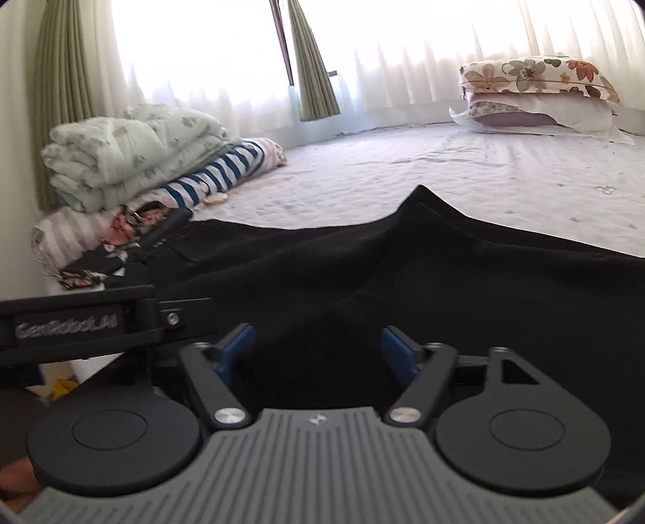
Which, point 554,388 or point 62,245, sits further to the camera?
point 62,245

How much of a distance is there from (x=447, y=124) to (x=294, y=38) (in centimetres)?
105.1

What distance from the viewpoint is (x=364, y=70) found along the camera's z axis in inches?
61.08

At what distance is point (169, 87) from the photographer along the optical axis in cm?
104.7

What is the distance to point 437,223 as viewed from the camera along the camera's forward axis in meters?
0.232

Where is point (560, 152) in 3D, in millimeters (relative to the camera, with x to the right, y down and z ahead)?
(629, -266, 557)

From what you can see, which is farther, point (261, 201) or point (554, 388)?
point (261, 201)

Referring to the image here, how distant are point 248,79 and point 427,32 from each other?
103.2cm

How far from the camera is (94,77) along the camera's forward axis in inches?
27.90

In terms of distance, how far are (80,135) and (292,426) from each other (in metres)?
0.804

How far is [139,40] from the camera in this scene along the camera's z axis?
0.866 m

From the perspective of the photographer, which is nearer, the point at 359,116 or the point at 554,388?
the point at 554,388

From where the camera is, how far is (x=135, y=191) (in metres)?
0.633

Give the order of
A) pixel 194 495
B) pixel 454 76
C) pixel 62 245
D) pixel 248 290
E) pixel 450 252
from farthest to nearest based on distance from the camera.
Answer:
pixel 454 76
pixel 62 245
pixel 248 290
pixel 450 252
pixel 194 495

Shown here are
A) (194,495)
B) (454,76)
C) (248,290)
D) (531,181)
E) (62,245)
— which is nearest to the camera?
(194,495)

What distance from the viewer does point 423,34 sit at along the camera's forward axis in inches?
49.72

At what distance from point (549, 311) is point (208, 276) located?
0.268m

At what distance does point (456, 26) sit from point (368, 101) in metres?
0.732

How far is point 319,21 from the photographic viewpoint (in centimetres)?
148.8

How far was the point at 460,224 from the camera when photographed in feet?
0.778

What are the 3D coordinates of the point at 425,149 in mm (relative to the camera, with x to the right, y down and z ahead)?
(311, -308, 804)

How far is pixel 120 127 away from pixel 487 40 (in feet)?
5.526

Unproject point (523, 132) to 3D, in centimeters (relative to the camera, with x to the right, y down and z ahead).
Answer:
(77.0, -46.3, 86.9)
